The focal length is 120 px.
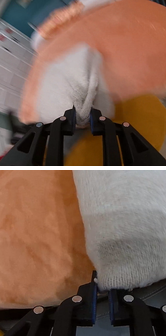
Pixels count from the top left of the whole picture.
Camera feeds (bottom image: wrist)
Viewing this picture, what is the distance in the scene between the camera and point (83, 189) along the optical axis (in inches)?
4.68

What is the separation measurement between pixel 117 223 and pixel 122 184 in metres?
0.044

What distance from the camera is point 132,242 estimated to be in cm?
9.7

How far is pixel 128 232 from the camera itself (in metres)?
0.097

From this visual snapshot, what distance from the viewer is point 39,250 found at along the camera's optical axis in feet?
0.501

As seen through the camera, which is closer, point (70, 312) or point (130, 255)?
point (70, 312)

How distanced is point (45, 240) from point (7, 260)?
0.063m

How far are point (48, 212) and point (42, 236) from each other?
3.5cm

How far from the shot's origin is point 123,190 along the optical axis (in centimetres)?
10.4

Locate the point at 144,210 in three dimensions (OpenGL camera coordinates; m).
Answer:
(0.054, 0.038, -0.097)

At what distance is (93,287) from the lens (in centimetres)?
10.1

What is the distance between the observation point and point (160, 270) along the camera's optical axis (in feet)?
0.317

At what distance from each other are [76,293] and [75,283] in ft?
0.039

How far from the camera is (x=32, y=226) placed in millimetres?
159

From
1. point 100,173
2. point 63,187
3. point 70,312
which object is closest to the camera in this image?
point 70,312

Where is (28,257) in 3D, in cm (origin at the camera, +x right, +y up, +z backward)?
(-7.1, -0.6, -15.1)

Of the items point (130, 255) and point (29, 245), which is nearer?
point (130, 255)

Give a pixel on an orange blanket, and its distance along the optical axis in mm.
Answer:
(11, 209), 166 mm

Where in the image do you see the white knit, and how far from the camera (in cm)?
(142,205), 9.8 cm
